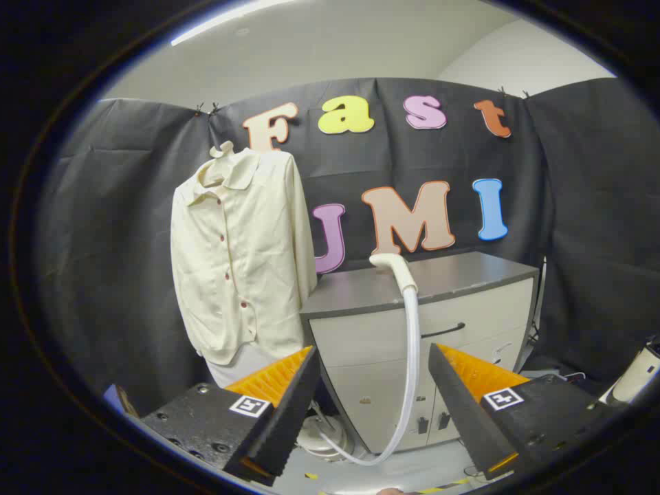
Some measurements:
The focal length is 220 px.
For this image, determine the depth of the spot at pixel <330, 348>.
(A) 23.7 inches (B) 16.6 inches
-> B
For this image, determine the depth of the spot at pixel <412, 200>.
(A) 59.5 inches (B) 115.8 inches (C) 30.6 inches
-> C
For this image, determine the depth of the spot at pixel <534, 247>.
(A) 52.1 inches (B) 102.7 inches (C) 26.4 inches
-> C
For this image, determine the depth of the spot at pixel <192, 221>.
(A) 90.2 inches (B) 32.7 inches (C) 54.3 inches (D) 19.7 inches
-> D
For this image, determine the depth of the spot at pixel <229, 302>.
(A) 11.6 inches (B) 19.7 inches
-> B
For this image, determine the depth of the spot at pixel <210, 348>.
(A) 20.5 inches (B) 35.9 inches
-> A
